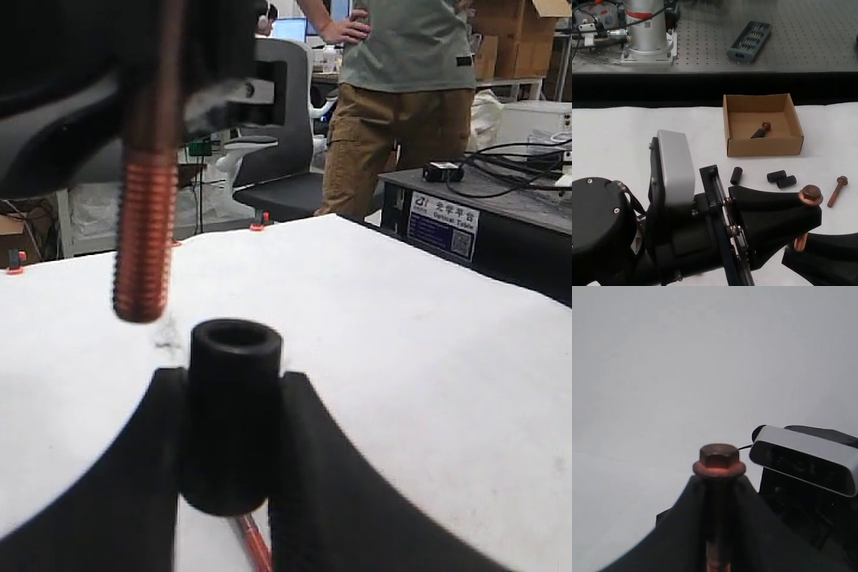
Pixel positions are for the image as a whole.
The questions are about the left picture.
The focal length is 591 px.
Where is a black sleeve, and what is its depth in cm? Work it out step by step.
Location: (234, 410)
Endpoints: (225, 516), (241, 319)
Span in pixels = sqrt((241 - 225)^2 + (516 - 319)^2) = 198 px
True span: about 3.8 cm
Distance = focal length * true span / span in pixels = 591 * 3.8 / 198 = 11.3 cm
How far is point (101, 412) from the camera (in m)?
0.45
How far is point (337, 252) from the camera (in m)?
0.80
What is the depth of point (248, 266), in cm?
75.4
